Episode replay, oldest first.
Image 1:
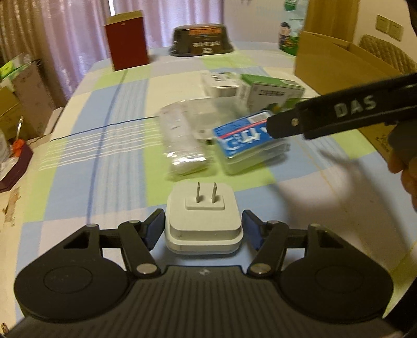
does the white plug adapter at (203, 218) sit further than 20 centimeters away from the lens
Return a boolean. False
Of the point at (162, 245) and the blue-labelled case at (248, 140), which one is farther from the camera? The blue-labelled case at (248, 140)
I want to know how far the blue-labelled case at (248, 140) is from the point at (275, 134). 6.5 centimeters
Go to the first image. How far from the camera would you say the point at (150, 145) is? 26.3 centimeters
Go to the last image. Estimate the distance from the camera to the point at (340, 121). 8.1 centimeters
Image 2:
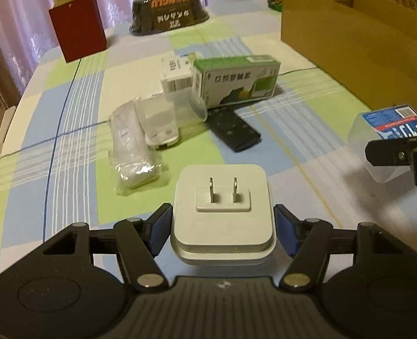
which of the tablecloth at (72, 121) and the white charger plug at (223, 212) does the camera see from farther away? The tablecloth
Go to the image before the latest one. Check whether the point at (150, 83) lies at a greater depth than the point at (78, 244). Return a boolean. True
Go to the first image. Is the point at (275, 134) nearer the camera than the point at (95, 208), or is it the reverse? The point at (275, 134)
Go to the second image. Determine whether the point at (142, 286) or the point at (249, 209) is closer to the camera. The point at (142, 286)
